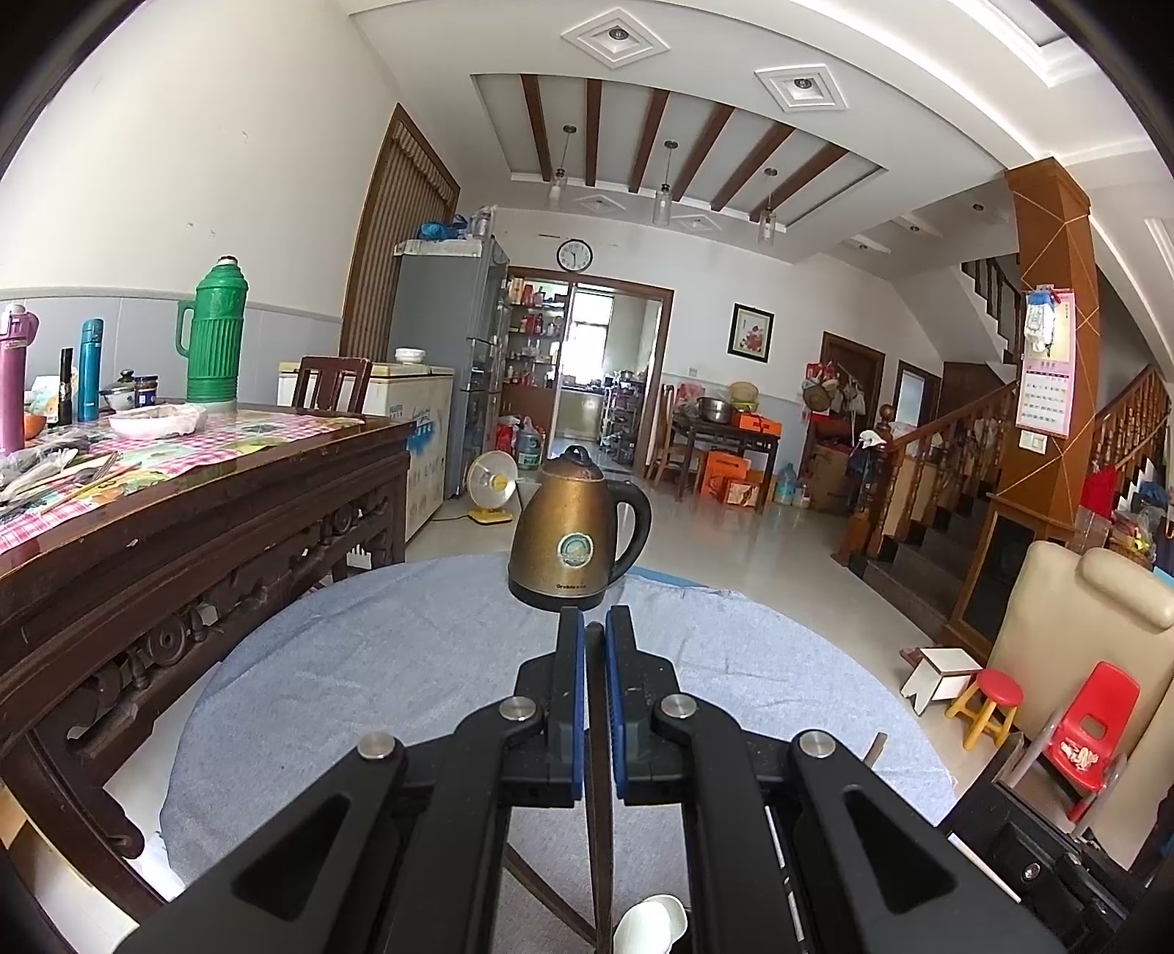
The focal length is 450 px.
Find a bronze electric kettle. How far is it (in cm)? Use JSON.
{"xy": [564, 561], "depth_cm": 64.1}
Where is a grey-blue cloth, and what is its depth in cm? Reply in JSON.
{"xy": [405, 647], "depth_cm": 50.0}
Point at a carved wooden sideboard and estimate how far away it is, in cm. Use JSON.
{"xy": [234, 531], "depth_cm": 40.6}
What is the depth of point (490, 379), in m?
3.530
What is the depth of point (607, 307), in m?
4.634
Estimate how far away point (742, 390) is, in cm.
443.9
